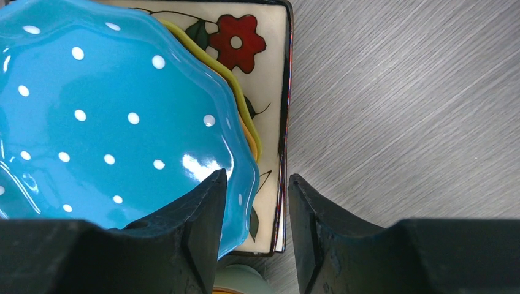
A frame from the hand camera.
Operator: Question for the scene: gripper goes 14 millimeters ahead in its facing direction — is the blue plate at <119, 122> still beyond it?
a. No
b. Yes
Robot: b
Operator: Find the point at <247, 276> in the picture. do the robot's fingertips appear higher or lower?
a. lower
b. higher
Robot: b
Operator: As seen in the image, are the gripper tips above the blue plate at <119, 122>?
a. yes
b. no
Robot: b
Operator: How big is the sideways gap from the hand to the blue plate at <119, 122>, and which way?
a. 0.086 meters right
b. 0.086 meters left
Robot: b
